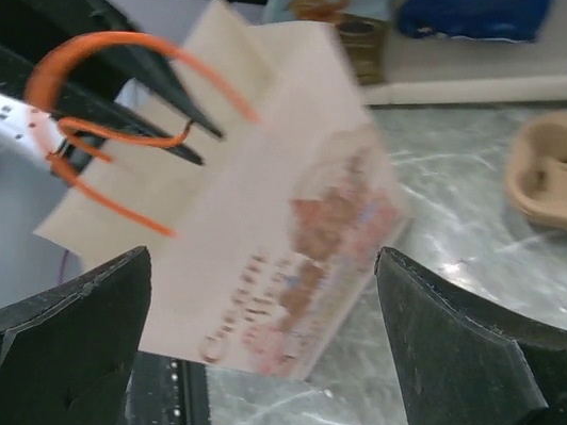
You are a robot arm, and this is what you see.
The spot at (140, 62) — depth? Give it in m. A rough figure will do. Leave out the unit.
0.21
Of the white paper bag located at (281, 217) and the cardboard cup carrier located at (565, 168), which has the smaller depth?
white paper bag
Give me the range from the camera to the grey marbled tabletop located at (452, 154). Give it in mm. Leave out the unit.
470
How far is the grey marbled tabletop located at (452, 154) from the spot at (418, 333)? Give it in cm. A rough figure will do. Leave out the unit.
41
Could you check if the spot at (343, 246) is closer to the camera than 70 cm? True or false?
True.
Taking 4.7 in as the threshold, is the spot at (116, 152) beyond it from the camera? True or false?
True.
